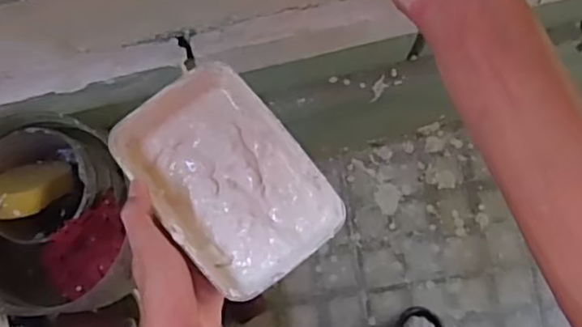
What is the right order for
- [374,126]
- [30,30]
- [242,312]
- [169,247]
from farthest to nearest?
[242,312] → [374,126] → [30,30] → [169,247]

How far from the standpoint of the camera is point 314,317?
1413 mm

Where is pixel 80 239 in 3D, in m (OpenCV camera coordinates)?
(-0.256, 0.092, 0.757)

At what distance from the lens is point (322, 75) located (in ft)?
3.19

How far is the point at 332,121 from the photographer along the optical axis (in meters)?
1.14

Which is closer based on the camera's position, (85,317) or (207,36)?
(207,36)

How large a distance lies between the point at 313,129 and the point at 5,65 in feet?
1.93

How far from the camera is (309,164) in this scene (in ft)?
1.55

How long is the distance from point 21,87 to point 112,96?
9.8cm

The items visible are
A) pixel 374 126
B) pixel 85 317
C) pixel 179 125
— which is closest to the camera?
pixel 179 125

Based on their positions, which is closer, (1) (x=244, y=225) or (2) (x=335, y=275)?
(1) (x=244, y=225)

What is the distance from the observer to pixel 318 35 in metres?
0.71

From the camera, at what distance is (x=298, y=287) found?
142.2 centimetres

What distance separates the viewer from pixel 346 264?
143.0 centimetres

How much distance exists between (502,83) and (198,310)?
26.5 centimetres

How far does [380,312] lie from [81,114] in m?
0.90

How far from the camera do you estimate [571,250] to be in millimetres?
317

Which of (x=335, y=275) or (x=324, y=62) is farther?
(x=335, y=275)

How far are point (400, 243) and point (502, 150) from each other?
1.13 meters

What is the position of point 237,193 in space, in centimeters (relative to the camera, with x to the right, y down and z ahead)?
(-4.2, 2.4, 49.5)

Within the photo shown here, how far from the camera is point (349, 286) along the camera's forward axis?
1.42 m

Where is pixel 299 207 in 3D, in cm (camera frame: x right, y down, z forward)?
(0.7, 3.5, 49.8)

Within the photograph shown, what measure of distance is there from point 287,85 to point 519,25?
26.11 inches
